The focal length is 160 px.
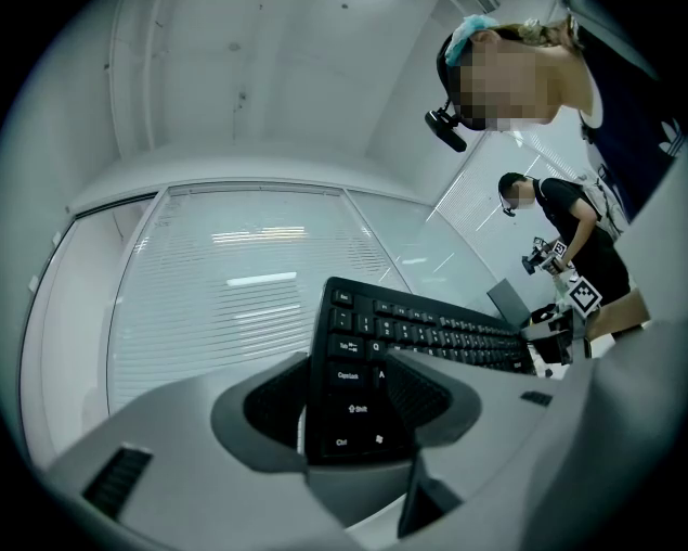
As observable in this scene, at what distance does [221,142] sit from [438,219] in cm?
243.8

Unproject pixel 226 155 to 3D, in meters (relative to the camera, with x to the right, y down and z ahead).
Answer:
(-0.979, -0.997, 1.010)

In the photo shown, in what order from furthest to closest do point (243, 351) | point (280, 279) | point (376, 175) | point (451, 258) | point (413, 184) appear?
point (413, 184)
point (376, 175)
point (451, 258)
point (280, 279)
point (243, 351)

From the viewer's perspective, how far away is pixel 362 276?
0.75m

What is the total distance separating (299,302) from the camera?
572 millimetres

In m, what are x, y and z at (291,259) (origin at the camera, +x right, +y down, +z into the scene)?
(-0.221, -0.067, 0.676)

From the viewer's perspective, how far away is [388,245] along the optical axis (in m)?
0.94

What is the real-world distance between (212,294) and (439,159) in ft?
7.96

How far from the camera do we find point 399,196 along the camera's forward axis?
149.6 cm

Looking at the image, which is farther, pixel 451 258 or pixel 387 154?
pixel 387 154

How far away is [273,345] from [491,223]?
6.654 feet

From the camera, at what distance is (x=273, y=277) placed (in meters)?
0.59

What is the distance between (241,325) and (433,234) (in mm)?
1459

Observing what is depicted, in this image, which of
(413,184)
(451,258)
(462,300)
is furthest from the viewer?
(413,184)

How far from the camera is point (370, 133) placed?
6.367 feet

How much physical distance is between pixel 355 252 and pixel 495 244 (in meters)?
1.52

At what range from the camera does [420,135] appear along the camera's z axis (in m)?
1.61

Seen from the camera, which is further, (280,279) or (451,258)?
(451,258)

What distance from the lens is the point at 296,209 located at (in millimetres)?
910

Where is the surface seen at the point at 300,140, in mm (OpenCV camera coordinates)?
(-551, -1703, 1682)

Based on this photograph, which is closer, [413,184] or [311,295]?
[311,295]

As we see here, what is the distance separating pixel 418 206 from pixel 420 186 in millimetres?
544

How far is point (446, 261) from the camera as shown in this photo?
107.1 cm
